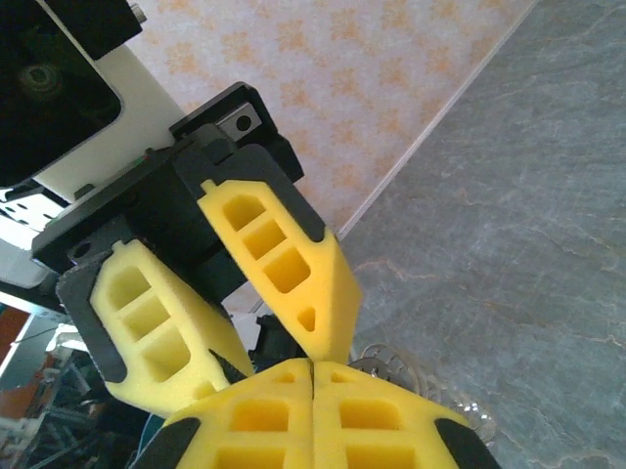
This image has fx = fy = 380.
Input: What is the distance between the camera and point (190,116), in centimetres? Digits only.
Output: 13.7
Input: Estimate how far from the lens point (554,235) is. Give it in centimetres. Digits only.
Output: 41.3
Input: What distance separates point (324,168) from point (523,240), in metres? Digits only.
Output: 0.432
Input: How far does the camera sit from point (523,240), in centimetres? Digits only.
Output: 43.9
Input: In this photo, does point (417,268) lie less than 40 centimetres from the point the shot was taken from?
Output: no
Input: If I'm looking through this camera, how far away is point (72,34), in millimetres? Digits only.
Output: 94
